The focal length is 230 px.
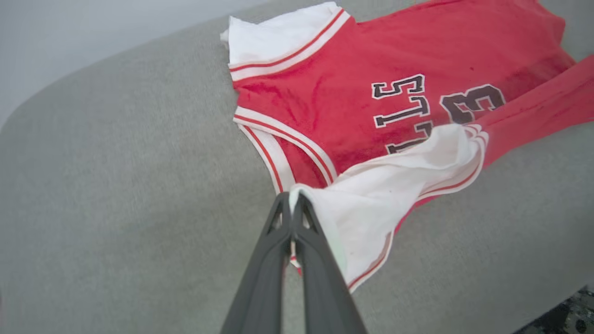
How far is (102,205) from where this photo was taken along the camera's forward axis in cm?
24.7

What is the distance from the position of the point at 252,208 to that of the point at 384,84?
193mm

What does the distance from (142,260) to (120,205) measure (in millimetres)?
67

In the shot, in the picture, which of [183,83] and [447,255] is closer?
[447,255]

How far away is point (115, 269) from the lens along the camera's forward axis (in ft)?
0.73

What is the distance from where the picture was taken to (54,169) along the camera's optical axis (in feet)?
0.89

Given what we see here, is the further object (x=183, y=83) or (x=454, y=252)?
(x=183, y=83)

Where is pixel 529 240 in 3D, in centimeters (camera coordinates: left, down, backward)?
(-23.3, 8.1, -21.1)

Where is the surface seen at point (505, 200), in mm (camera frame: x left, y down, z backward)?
(-212, 41, -219)

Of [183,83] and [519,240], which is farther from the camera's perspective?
[183,83]

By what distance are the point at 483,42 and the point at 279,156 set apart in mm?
284

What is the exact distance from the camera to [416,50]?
0.852 feet

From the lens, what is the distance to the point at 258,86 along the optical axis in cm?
26.4

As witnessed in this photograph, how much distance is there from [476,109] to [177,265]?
0.35m

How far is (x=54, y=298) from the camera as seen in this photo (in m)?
0.22

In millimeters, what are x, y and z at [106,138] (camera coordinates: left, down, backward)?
(235, -26, -277)

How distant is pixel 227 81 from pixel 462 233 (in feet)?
1.02

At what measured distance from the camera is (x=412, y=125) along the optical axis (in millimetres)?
230

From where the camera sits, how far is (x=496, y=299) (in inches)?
7.97

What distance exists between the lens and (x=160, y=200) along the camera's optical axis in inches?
9.53

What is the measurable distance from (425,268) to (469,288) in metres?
0.05
